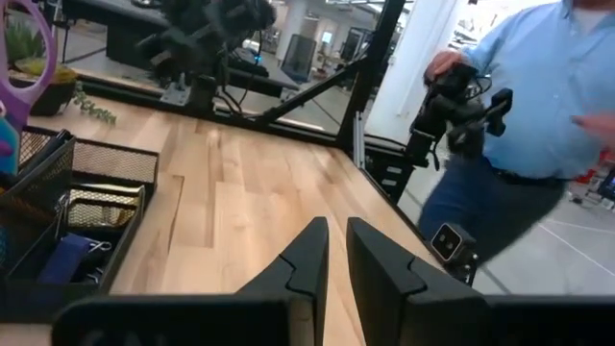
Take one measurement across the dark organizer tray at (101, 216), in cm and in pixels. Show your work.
True span ≈ 15.1 cm
Edge pixels: (28, 322), (125, 191)
Span in the image = √((125 − 28)² + (322 − 191)²) = 163 px
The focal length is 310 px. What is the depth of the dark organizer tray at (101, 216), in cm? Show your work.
Distance = focal length × true span / span in the image = 310 × 15.1 / 163 = 28.7 cm
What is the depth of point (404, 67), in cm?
379.9
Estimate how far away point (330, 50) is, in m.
3.960
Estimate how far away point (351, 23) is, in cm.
382.6
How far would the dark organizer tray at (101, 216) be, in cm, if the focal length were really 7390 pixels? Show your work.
Distance = focal length × true span / span in the image = 7390 × 15.1 / 163 = 684.6 cm
